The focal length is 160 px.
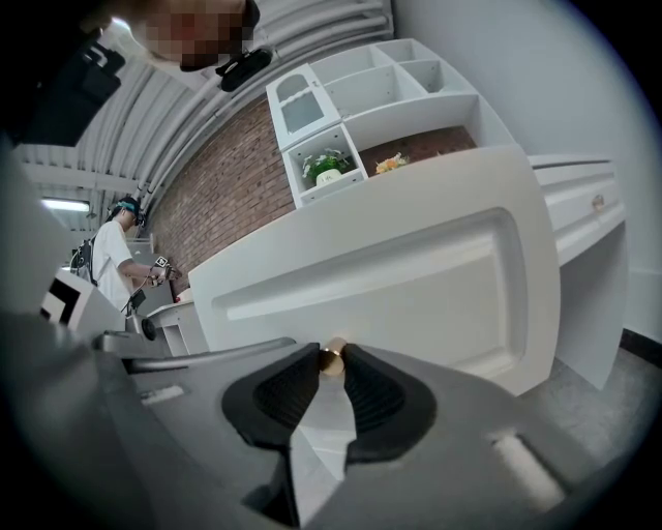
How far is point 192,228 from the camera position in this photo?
128.8 cm

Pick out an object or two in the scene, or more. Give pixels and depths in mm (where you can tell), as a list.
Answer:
- person (113, 260)
- small brass knob (332, 359): 95 mm

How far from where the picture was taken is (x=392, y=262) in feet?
0.339

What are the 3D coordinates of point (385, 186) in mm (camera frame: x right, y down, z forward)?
(36, -54, 96)

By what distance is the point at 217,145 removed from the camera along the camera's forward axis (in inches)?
45.59

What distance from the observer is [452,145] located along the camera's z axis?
649 mm

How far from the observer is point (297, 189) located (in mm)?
587

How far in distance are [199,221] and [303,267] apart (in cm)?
178.8

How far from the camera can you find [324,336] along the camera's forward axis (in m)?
0.115

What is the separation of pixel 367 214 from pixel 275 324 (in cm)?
11.3

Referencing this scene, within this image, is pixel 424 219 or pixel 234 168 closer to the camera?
pixel 424 219

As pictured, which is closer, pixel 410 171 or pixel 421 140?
pixel 410 171

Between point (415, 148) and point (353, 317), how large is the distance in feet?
3.442

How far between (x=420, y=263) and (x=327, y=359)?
9.1 centimetres

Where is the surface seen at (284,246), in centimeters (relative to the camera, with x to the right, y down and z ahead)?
(-3.6, -1.5, 11.4)

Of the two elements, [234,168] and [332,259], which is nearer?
[332,259]

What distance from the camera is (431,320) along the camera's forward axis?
0.315ft

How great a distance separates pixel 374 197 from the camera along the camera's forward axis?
9.8cm
